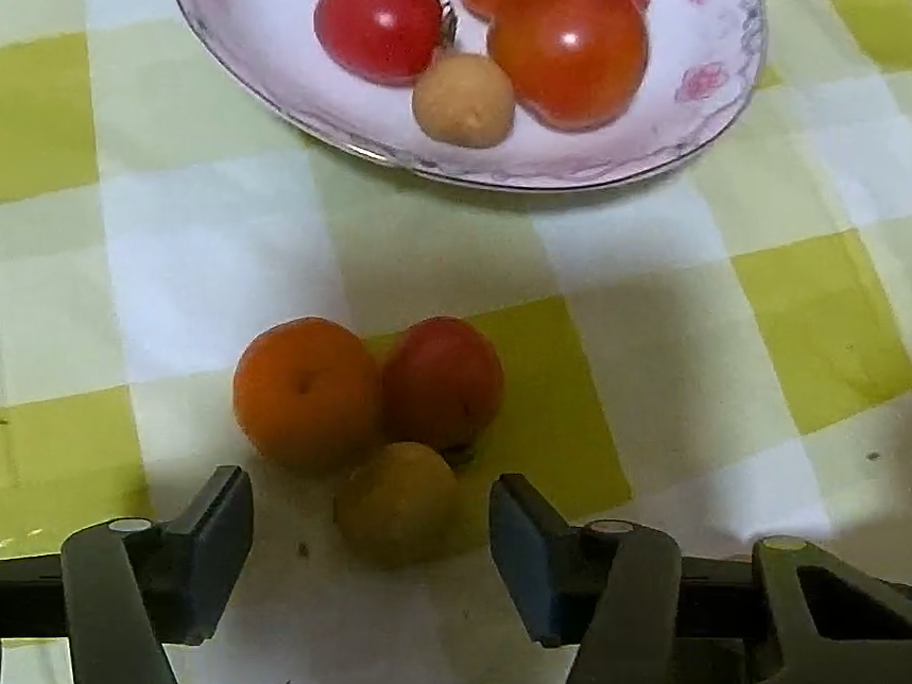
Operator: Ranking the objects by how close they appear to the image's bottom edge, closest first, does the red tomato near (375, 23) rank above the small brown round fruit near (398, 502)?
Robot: No.
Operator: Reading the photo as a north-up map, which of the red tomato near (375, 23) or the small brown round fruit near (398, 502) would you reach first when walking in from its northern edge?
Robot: The red tomato.
